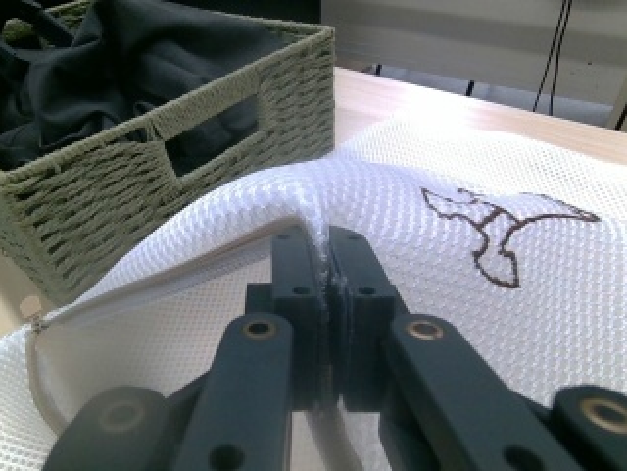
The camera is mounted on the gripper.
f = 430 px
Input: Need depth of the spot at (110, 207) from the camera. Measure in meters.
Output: The camera is separated from the spot at (110, 207) by 0.240 m.
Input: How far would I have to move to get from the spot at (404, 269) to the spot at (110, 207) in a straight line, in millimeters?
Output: The distance from the spot at (404, 269) to the spot at (110, 207) is 175 mm.
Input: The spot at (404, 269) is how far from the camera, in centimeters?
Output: The camera is separated from the spot at (404, 269) by 15.9 cm.
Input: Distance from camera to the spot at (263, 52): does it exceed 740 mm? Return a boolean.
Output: False
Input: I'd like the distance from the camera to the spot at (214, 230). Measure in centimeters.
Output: In camera coordinates, the spot at (214, 230) has a depth of 14.2 cm.
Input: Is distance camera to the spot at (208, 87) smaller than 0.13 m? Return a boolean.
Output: False
